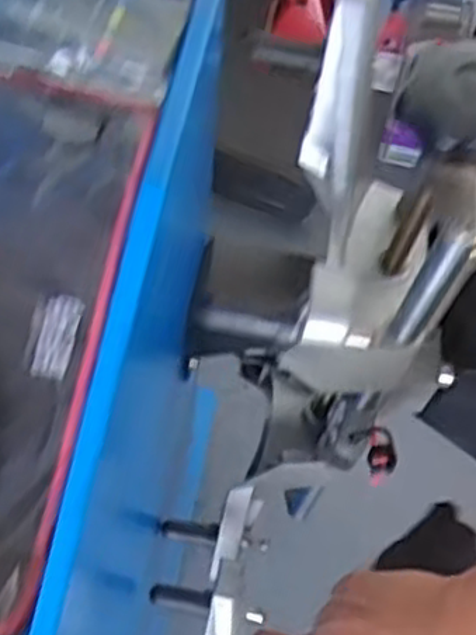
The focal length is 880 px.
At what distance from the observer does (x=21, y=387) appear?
37.7cm

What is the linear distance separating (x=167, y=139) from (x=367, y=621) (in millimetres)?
266

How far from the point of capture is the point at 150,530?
2.350 ft

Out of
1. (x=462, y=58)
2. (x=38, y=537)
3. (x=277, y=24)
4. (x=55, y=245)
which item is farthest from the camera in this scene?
(x=277, y=24)

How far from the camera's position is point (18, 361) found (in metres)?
0.381

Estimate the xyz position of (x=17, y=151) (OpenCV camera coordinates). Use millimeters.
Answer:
(-103, -77, 418)

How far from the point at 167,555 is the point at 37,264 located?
1.261ft

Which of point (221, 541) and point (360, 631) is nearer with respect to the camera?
point (360, 631)

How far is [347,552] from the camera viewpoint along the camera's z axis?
3.720ft

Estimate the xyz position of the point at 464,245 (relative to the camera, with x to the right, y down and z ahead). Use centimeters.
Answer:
(11.2, -3.5, 44.9)

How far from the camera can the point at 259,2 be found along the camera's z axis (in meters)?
1.766

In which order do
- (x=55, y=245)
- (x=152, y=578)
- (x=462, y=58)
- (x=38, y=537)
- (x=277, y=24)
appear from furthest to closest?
(x=277, y=24) > (x=152, y=578) > (x=462, y=58) > (x=55, y=245) > (x=38, y=537)

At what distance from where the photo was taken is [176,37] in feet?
1.375

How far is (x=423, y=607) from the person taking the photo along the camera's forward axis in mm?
452

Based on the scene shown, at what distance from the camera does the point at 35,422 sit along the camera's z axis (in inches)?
14.61

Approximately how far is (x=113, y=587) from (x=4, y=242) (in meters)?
0.349

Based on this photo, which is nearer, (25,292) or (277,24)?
(25,292)

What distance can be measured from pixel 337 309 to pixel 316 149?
0.191m

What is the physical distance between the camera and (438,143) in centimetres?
42.0

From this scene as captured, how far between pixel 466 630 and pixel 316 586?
73.8 cm

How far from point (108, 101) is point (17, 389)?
0.471 ft

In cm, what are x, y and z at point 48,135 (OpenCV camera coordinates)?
(-8.9, -8.5, 42.1)

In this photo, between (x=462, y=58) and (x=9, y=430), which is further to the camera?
(x=462, y=58)
